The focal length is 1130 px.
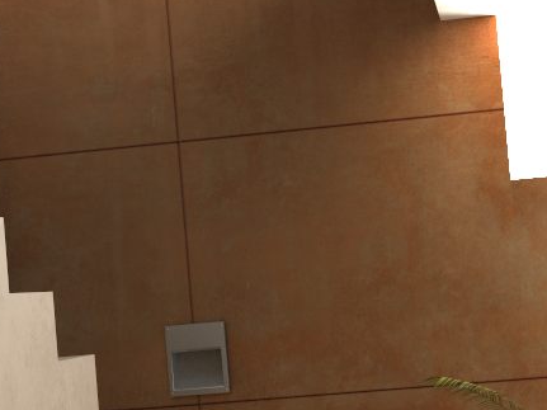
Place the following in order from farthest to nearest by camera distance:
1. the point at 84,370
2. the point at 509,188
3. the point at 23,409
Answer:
the point at 509,188, the point at 84,370, the point at 23,409

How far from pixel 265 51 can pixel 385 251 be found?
0.86 meters

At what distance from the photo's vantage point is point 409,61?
13.4 ft

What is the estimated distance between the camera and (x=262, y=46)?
4206mm

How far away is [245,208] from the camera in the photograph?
4.18 metres

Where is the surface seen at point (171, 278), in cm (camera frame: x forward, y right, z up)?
(422, -37, -27)

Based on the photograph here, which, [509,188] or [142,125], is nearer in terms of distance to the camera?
[509,188]

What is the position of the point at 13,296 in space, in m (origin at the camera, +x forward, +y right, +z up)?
(2.76, -0.61, -0.22)

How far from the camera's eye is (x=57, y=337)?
4.30 meters

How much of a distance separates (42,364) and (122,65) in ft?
5.58

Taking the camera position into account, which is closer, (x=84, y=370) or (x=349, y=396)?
(x=84, y=370)

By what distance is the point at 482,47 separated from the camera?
4.03 m

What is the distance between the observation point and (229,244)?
4.19 m

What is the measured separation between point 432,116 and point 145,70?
3.56 ft

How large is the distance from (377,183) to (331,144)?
222 mm

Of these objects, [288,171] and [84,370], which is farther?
[288,171]

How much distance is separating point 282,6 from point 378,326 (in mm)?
1226

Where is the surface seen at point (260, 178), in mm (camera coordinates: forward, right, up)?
(4175, -44, 97)

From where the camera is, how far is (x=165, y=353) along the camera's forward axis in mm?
4212

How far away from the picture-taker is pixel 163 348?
13.8ft

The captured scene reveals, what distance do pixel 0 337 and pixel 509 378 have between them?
1.96 metres

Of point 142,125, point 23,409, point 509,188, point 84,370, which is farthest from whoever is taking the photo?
point 142,125

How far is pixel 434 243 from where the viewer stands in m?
4.02
